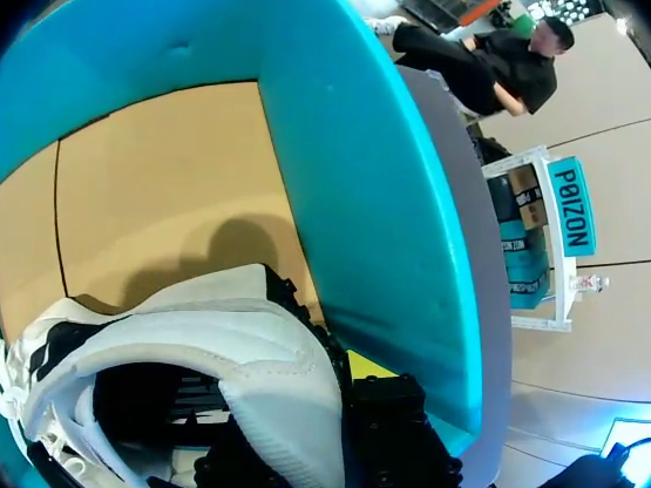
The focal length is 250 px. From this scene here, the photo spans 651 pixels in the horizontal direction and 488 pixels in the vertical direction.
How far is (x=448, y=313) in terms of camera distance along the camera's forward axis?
0.079 meters

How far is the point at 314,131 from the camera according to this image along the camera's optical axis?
128mm

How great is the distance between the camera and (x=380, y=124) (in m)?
0.084

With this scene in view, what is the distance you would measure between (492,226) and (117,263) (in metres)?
0.445

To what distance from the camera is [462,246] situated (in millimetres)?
74

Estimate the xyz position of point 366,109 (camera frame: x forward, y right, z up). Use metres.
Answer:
(0.087, 0.016, 0.054)

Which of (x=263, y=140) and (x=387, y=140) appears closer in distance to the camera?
(x=387, y=140)

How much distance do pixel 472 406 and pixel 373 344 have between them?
71 millimetres

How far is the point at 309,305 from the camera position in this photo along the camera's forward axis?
191 mm

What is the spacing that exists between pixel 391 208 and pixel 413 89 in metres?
0.304

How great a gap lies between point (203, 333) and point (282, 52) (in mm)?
172

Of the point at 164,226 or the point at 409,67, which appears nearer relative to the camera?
the point at 164,226

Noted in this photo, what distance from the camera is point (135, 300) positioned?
138 mm

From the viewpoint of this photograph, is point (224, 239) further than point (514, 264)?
No

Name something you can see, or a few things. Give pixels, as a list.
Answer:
- white shoe (231, 338)

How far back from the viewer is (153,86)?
0.461 ft

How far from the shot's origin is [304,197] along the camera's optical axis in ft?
0.541

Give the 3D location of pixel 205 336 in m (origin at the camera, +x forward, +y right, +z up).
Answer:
(0.066, -0.037, -0.028)
